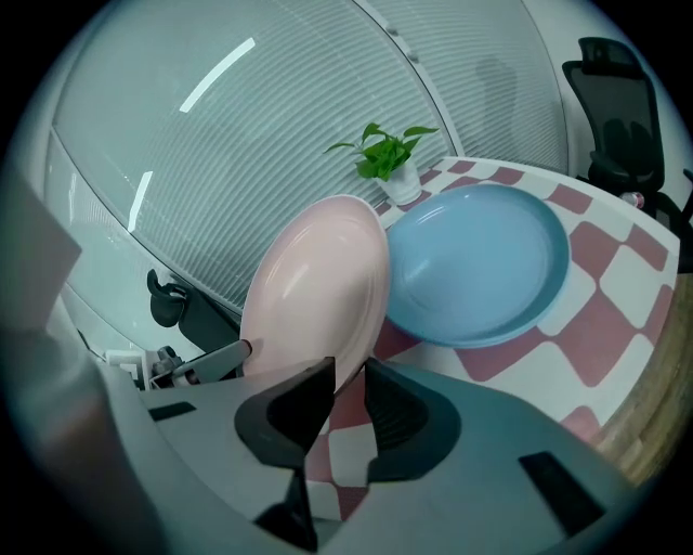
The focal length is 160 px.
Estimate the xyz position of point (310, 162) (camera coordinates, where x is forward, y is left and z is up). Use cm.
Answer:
(41.7, 11.0, 33.9)

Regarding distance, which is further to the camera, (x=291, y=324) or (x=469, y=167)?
(x=469, y=167)

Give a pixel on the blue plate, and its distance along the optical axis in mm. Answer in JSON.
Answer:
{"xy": [476, 260], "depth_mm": 182}

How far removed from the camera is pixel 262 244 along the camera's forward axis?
53.6 centimetres

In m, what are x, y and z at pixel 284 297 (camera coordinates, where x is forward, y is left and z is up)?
(0.217, 0.088, -0.028)

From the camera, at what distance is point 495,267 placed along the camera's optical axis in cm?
16.0

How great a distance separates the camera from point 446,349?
0.15m

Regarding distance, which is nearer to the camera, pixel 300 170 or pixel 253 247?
pixel 300 170

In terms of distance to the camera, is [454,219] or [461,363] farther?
[454,219]

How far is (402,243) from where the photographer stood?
0.27m

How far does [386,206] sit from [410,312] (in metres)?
0.36

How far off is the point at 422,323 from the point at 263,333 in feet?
0.68

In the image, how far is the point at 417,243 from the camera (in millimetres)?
262

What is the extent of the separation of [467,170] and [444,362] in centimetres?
43.5

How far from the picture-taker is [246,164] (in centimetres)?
37.9

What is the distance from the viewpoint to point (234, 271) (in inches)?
22.51

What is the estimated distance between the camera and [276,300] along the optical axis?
0.22 m

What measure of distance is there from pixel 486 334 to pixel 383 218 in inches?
14.42
